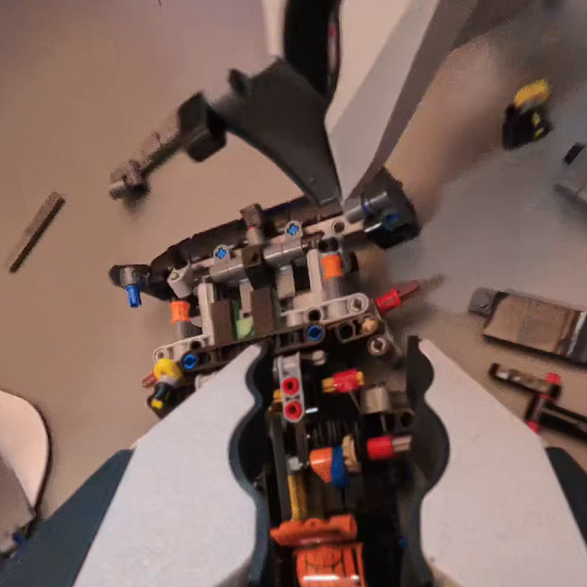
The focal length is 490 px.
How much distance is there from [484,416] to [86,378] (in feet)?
0.665

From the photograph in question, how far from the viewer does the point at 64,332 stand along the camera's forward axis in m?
0.257

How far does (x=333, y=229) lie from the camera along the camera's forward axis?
0.588 feet

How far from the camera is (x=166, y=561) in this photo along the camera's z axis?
6.7 cm

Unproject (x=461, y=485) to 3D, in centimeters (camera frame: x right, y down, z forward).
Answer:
(2.9, 3.3, 7.6)

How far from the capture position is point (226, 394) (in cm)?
10.7

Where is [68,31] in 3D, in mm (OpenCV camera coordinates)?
(-121, -138, 323)

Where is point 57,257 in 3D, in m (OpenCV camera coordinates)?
(-0.119, -0.014, 0.275)

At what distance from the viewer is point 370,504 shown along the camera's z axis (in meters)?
0.144

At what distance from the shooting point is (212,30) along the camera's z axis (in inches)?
10.80

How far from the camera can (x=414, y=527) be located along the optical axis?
6.9cm

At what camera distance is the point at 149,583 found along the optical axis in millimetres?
63

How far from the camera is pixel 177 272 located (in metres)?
0.201
